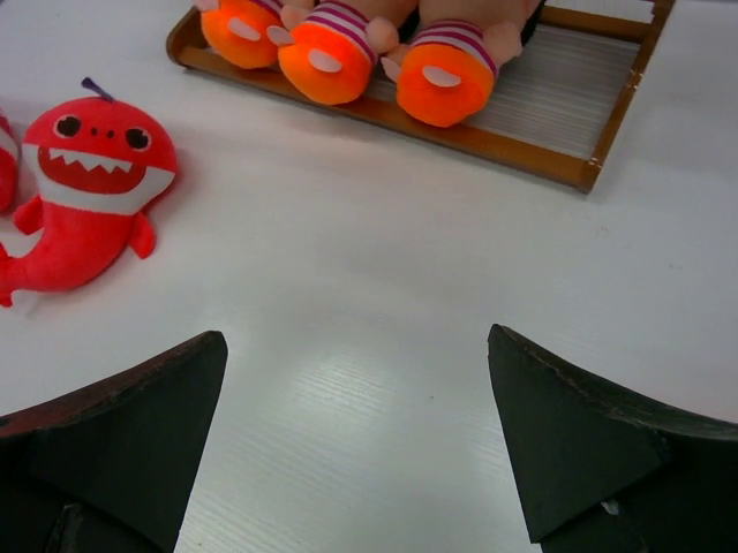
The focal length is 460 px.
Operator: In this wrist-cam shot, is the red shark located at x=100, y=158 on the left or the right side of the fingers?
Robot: left
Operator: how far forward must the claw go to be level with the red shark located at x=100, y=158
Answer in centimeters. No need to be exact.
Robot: 26cm
